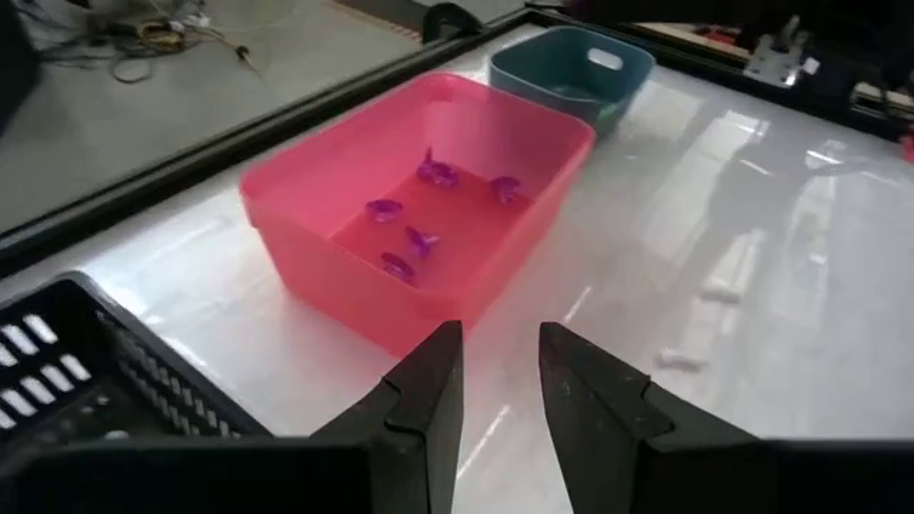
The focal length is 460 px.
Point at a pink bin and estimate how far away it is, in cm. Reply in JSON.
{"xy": [490, 133], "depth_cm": 33.2}
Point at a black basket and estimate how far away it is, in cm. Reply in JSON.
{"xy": [96, 383], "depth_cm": 20.2}
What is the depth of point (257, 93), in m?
2.116
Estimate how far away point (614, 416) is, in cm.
6.6
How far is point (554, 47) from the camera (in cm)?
44.7
